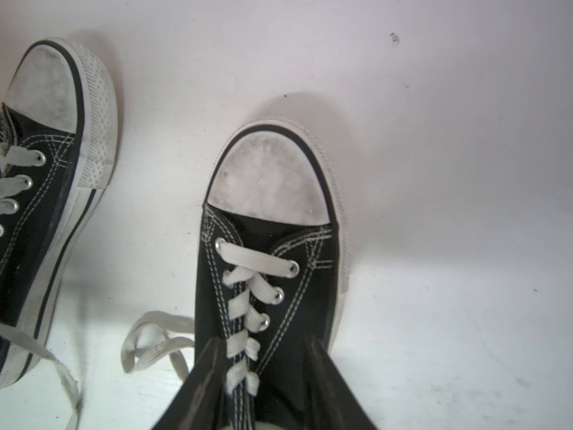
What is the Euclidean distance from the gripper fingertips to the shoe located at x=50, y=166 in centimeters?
16.9

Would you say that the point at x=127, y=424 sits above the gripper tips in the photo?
no

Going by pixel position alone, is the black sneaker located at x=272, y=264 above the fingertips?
yes

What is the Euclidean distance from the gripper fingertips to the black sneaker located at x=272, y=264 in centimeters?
3.6

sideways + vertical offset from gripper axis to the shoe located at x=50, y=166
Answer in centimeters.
13.7 to the left / 4.4 up

